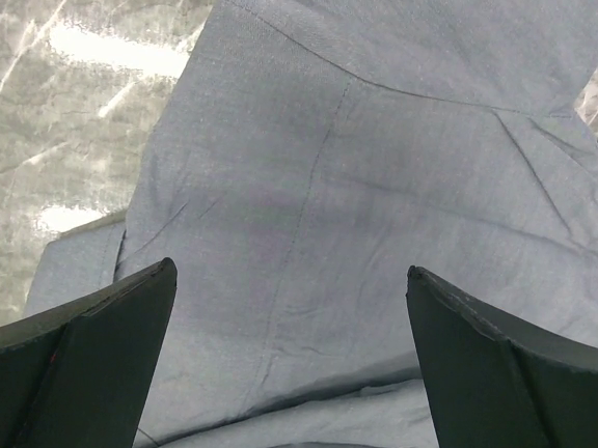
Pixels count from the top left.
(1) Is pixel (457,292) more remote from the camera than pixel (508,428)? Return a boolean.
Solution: true
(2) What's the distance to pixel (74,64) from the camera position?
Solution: Looking through the camera, pixel (74,64) is about 201 mm away.
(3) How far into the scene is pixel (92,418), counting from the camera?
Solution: The estimated depth of pixel (92,418) from the camera is 95 mm.
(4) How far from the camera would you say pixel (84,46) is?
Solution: From where the picture was taken, pixel (84,46) is about 200 mm away.
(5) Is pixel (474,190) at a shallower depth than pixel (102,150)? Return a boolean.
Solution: false
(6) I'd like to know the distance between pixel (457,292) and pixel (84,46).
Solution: distance from pixel (457,292) to pixel (84,46) is roughly 204 mm
